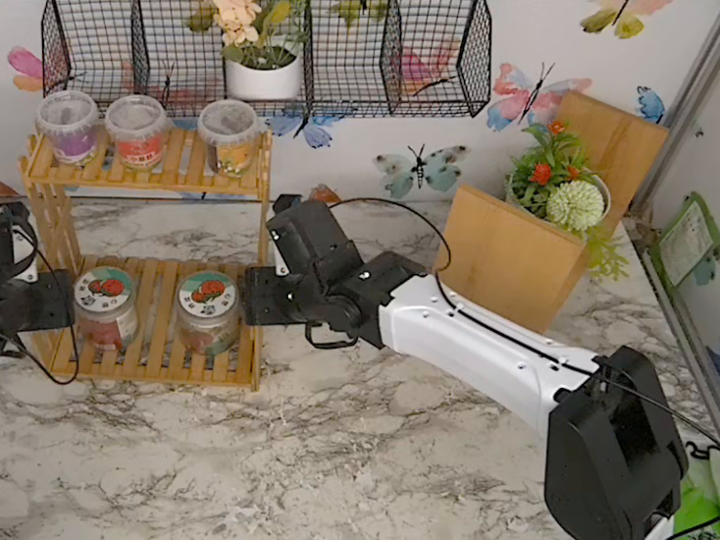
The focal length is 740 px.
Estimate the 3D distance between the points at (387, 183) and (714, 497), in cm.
62.9
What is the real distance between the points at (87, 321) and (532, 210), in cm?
60.1
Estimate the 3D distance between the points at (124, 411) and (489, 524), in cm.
48.3
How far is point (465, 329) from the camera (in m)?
0.601
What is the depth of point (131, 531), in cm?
88.8
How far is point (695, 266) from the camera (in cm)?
111.5
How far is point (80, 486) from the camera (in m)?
0.921
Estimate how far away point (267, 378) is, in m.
1.021
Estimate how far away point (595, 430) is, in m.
0.501
